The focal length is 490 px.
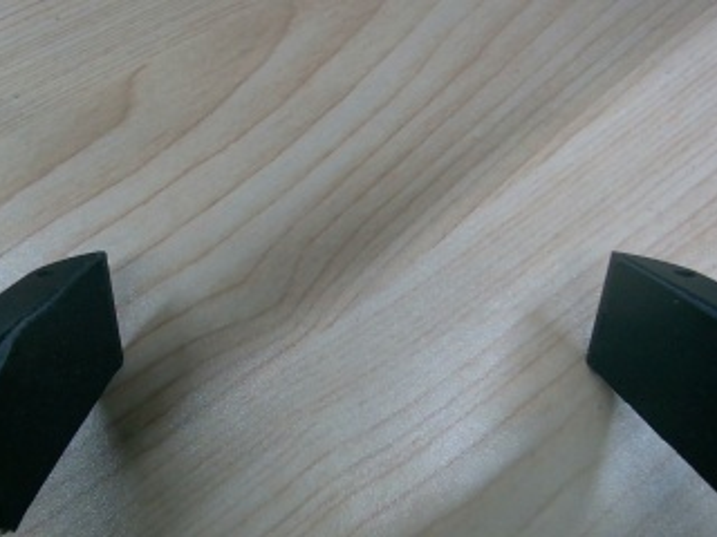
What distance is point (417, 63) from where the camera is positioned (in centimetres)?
17.1

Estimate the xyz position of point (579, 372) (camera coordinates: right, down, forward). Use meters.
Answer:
(0.057, 0.027, 0.133)

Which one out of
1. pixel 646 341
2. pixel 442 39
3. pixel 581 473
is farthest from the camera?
pixel 442 39

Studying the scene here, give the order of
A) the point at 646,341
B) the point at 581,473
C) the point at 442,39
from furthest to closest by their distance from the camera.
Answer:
the point at 442,39, the point at 581,473, the point at 646,341

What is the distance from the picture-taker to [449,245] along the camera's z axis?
0.471ft

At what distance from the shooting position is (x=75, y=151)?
13.9 centimetres

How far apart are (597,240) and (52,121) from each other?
16.9 centimetres

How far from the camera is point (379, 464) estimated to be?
11.8 cm

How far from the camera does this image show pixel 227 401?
119 mm

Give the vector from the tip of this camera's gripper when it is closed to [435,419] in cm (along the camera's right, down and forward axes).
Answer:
(2.0, 3.0, 0.9)

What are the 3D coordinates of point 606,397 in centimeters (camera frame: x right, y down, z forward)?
(6.3, 3.3, 13.1)

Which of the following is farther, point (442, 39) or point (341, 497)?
point (442, 39)

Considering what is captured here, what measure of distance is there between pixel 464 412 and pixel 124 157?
12.1 centimetres

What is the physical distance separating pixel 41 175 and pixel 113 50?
5.3 cm

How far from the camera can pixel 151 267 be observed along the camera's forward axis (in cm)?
12.9

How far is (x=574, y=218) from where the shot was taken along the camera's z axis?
0.15 m

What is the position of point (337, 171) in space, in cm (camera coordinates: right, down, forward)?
(-0.7, -3.0, 14.9)

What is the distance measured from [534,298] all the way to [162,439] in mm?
105

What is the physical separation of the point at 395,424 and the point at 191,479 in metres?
0.05

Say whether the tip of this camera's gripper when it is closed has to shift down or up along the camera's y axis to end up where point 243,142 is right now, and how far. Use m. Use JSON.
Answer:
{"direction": "up", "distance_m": 0.047}

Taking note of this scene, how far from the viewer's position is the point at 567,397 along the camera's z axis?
0.13 meters

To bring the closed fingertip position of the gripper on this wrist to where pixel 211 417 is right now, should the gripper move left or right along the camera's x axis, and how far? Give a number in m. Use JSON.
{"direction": "left", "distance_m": 0.035}

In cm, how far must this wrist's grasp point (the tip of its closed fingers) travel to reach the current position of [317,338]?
2.1

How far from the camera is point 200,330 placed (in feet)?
0.41

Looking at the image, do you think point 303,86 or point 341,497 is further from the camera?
point 303,86

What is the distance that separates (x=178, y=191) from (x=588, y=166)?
12.7 cm
